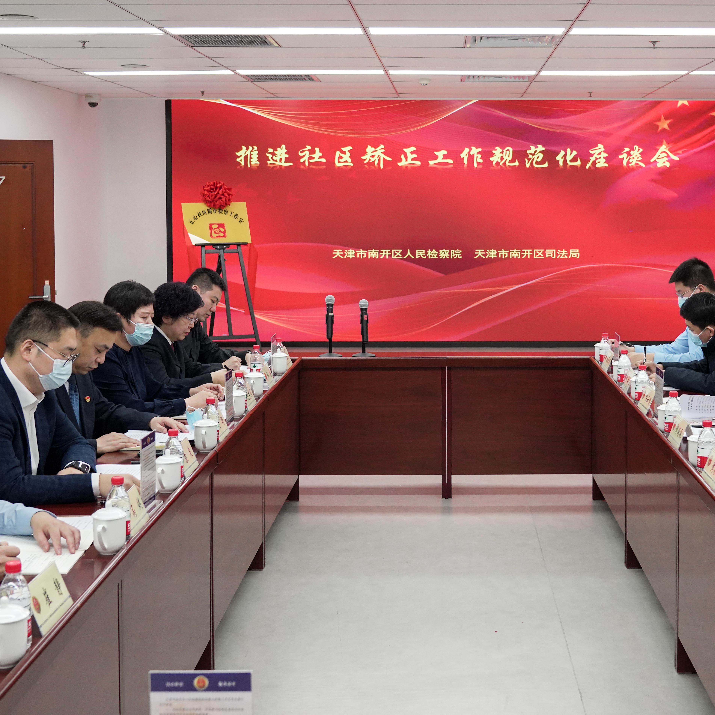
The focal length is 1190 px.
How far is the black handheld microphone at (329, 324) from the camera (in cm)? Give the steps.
Edges: (329, 294), (329, 354)
Actual span across the line of sight ≈ 33.8 cm
Span in the image = 354 - 294 = 60 px
Depth = focal length * actual span / span in the image = 1190 * 33.8 / 60 = 670.4 cm
